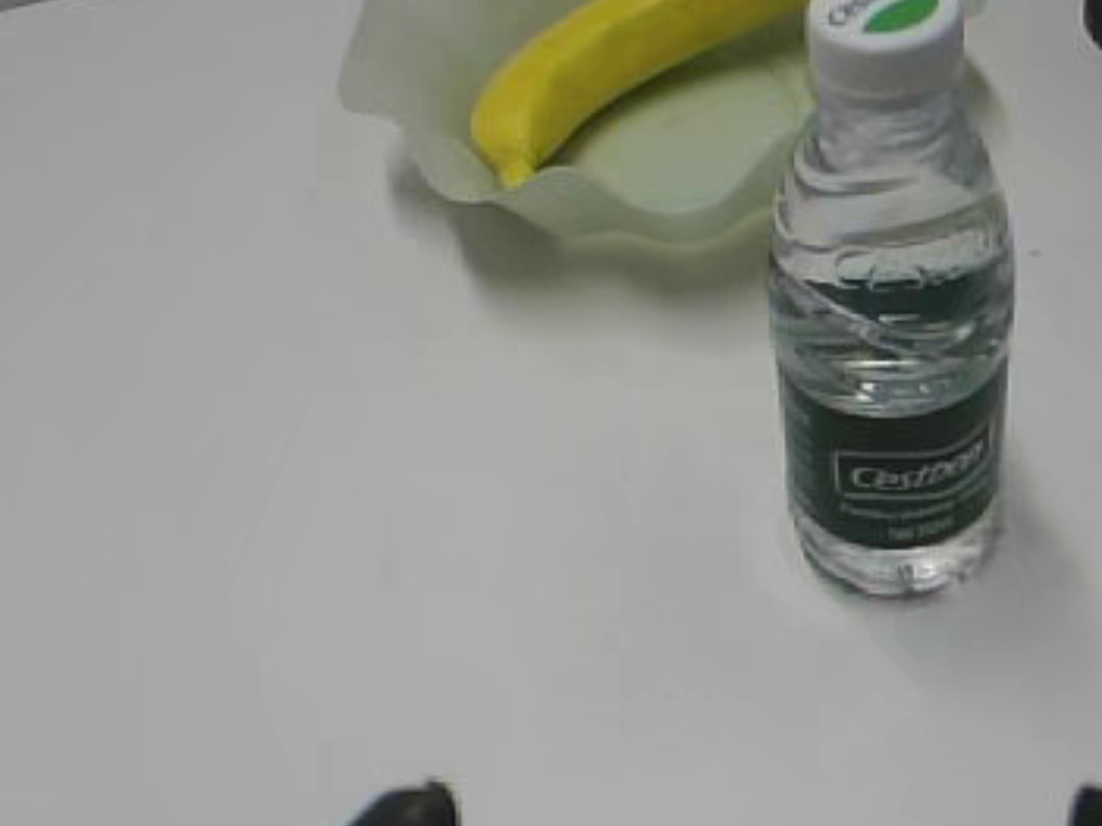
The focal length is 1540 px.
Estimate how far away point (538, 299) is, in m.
0.51
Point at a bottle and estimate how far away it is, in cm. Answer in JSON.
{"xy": [890, 274], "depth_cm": 33.1}
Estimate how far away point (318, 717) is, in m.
0.41
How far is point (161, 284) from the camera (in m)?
0.53
